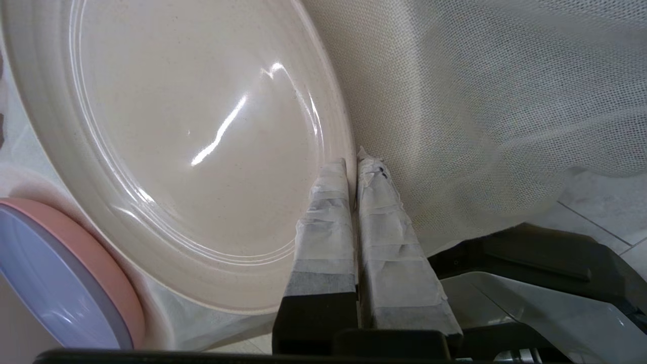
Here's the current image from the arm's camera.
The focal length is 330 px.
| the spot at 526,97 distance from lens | 11.1cm |
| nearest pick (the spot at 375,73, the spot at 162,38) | the spot at 375,73 |
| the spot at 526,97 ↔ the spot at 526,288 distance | 36.1cm |
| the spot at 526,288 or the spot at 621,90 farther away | the spot at 526,288 |
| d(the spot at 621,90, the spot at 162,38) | 19.3cm |
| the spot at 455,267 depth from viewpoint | 43.2cm |
